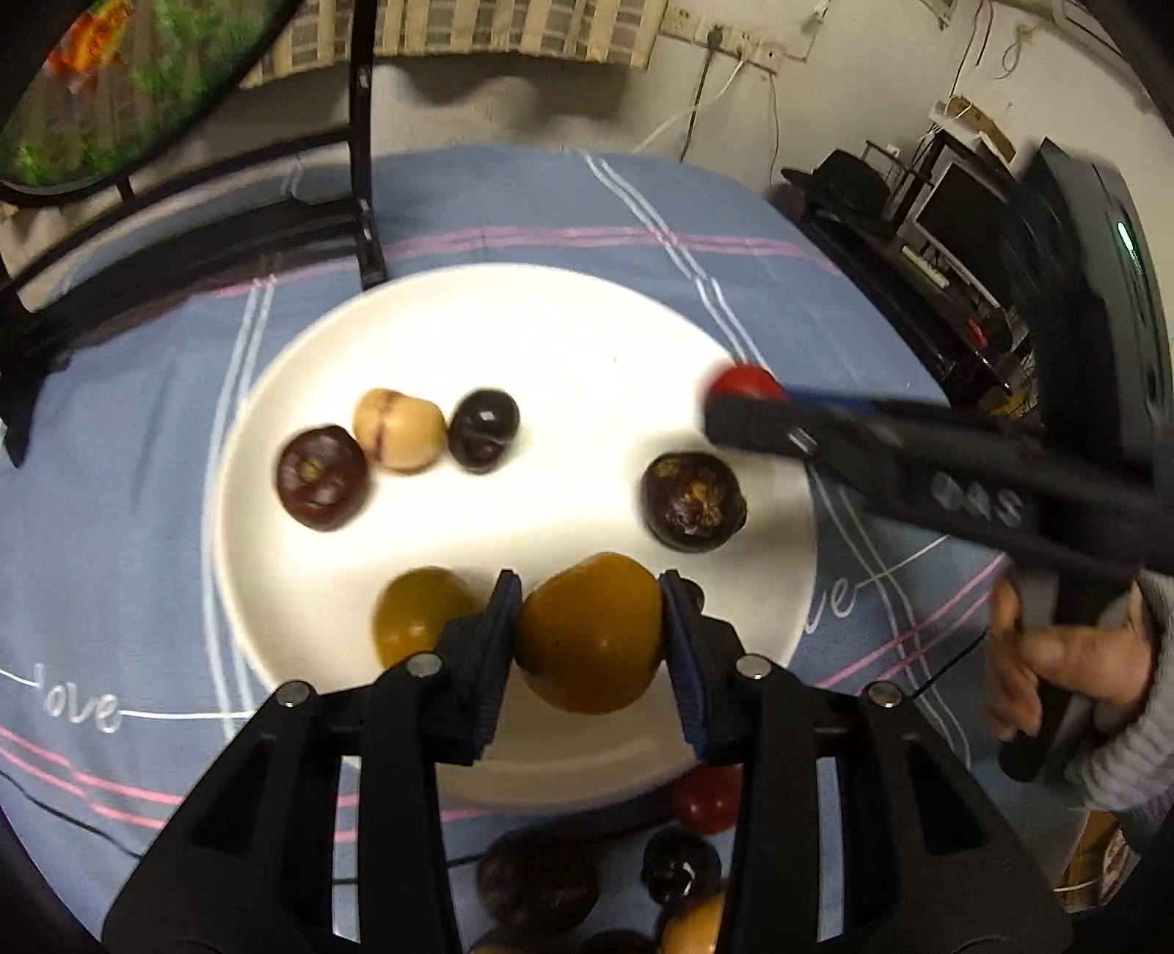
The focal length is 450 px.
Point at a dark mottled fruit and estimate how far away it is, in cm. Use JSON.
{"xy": [694, 501], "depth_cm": 17.9}
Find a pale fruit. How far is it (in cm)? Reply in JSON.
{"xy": [400, 429], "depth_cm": 15.9}
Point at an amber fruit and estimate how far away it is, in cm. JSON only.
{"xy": [591, 631], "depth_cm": 9.4}
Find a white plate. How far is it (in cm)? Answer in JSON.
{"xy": [588, 330], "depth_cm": 24.6}
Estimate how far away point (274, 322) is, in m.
0.227
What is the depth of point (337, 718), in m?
0.062
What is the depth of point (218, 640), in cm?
12.9
